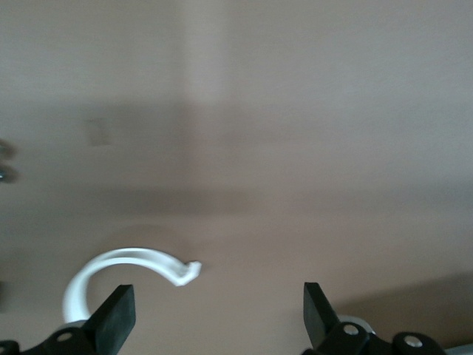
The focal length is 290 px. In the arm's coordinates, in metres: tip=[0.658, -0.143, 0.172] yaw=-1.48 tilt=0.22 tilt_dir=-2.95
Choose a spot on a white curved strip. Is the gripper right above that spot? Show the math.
White curved strip: at (179, 273)
Spot straight below the gripper: (225, 187)
Error right in the image ≈ -0.060 m
Error up in the image ≈ -0.104 m
Image right, in the arm's axes = (cos(yaw), sin(yaw)) = (cos(-1.48), sin(-1.48)) = (0.091, -0.996)
Image up, in the arm's axes = (-sin(yaw), cos(yaw)) = (0.996, 0.091)
Move = error right × image right + error up × image up = -0.060 × (0.091, -0.996) + (-0.104) × (0.996, 0.091) = (-0.109, 0.050) m
Goal = tip + move = (0.658, -0.143) + (-0.109, 0.050) = (0.549, -0.093) m
Distance to move = √((-0.109)² + 0.050²) = 0.120 m
Lined up (within 0.02 m)? 0.120 ≥ 0.02, so no
